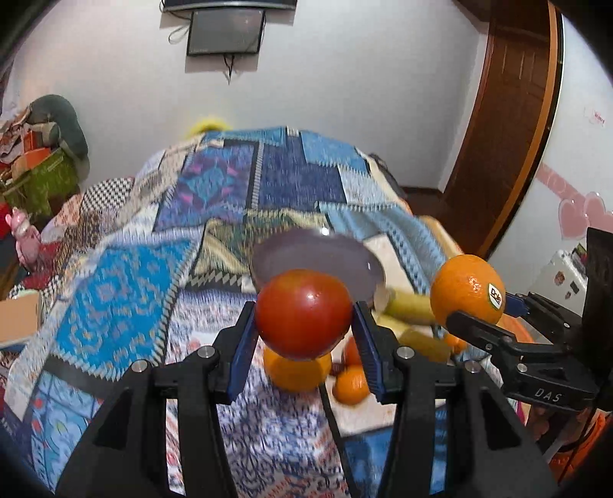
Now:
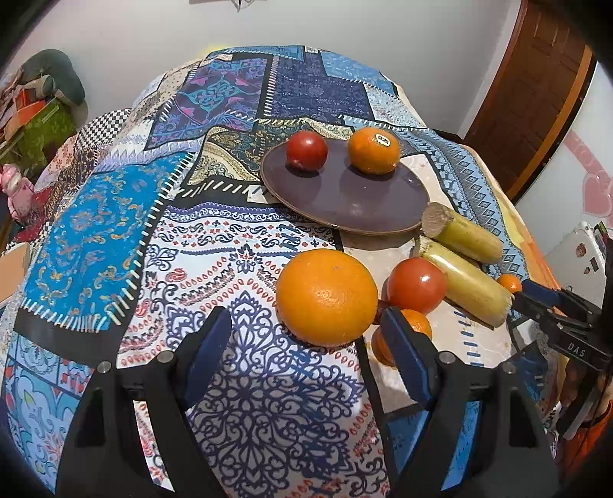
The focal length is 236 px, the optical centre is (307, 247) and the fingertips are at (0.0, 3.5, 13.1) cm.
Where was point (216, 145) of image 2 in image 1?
[214, 237]
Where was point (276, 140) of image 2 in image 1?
[262, 232]
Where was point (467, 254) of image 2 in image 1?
[414, 321]
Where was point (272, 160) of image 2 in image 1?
[259, 256]
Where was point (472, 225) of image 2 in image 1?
[417, 297]
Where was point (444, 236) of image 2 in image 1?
[390, 310]
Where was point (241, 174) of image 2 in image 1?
[236, 266]
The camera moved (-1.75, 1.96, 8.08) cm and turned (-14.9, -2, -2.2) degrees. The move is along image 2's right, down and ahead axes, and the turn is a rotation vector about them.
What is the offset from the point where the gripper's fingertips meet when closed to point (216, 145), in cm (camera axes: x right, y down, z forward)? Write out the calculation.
In image 1: (214, 237)
Lens distortion: too large to triangulate
Estimated depth ~ 26.2 cm
Right of the camera ~ -11.5 cm
Down from the camera ~ -12.8 cm
Offset = (right, down, depth) - fingertips = (-11.5, -12.8, 26.2) - (0.0, 3.5, 13.1) = (-11.5, -16.3, 13.1) cm
Between the fingers? no
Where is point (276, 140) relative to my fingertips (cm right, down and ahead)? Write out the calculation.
In image 1: (262, 232)
Lens distortion: too large to triangulate
Estimated depth ~ 31.5 cm
Right of the camera ~ -4.5 cm
Down from the camera ~ -15.4 cm
Offset = (right, down, depth) - fingertips = (-4.5, -15.4, 31.5) - (0.0, 3.5, 13.1) = (-4.5, -18.9, 18.4) cm
Between the fingers? no
